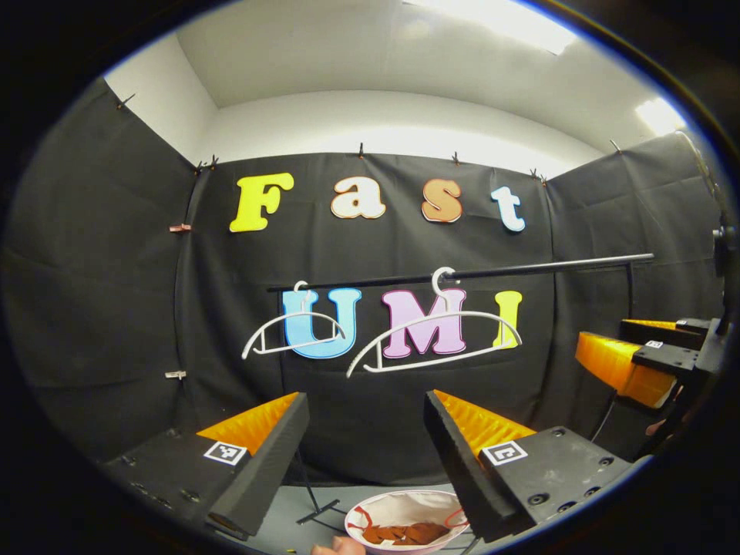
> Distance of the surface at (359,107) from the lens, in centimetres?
155.7 centimetres
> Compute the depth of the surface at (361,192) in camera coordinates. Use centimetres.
105.2 centimetres
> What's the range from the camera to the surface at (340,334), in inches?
34.0 inches
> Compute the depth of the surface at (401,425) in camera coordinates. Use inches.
33.5 inches
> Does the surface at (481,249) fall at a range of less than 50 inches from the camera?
Yes
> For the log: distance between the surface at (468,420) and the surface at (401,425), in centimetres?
97.0 centimetres
